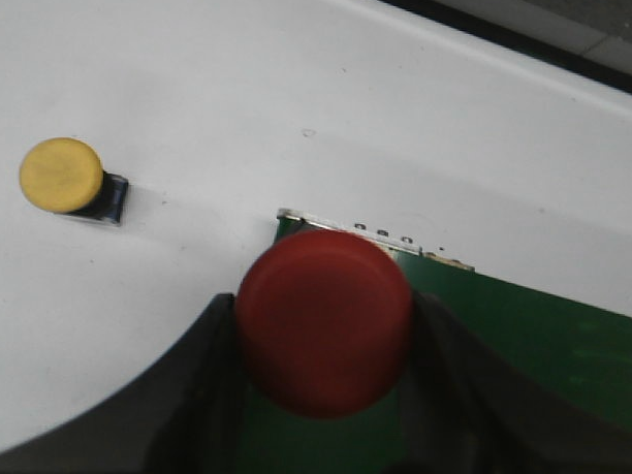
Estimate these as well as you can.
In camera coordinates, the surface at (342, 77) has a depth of fourteen inches.
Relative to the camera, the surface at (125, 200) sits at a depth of thirteen inches.
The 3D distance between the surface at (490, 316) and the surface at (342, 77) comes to eight inches.
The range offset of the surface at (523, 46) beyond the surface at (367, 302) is eleven inches.
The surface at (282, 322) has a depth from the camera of four inches.
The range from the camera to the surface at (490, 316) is eleven inches.
